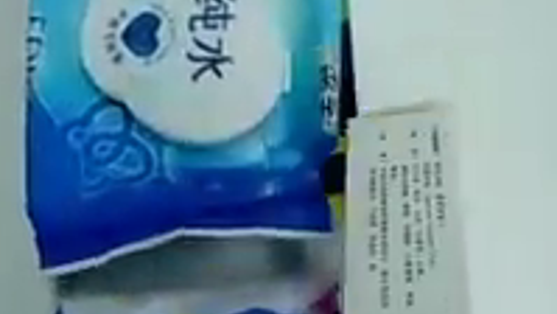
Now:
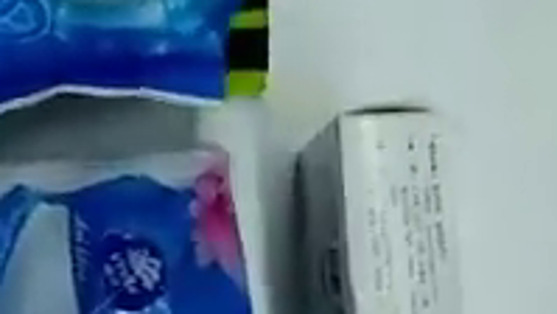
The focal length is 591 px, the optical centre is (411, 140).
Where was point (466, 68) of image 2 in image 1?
[546, 170]
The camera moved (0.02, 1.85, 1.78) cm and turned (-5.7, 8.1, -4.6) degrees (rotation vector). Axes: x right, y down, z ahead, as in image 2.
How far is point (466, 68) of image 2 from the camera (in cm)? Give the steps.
In image 1: (546, 170)
Lens distortion: small
Without the rotation = (546, 170) rotated by (5.7, -8.1, 4.6) degrees = (460, 118)
Parallax in y = 118 - 68 = 50 px
Pixels from centre = 118 - 140 = -22 px
Depth = (focal length * move down - pixels from centre * move ahead) / parallax = (591 * 1.85 - (-22) * 1.78) / 50 = (1093.35 - (-39.16)) / 50 = 1132.51 / 50 = 22.7 cm
